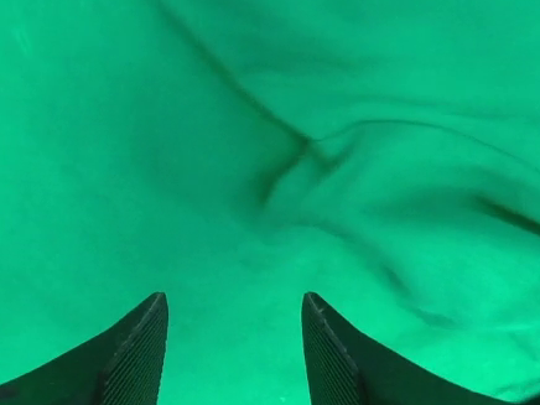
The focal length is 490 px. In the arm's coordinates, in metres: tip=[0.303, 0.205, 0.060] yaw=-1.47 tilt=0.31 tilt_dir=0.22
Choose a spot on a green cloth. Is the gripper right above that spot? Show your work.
Green cloth: pixel (384, 123)
Spot straight below the gripper: (239, 224)
Offset right in the image ≈ 0.047 m
Offset up in the image ≈ 0.044 m
Image right, in the arm's axes = (cos(yaw), sin(yaw)) = (cos(-1.47), sin(-1.47)) = (0.101, -0.995)
Image up, in the arm's axes = (-sin(yaw), cos(yaw)) = (0.995, 0.101)
Move = offset right × image right + offset up × image up = 0.047 × (0.101, -0.995) + 0.044 × (0.995, 0.101) = (0.049, -0.042) m
Goal = tip + move = (0.303, 0.205) + (0.049, -0.042) = (0.352, 0.163) m
Length of the move = √(0.049² + (-0.042)²) = 0.065 m
Lined up (within 0.02 m)? 0.065 ≥ 0.02, so no
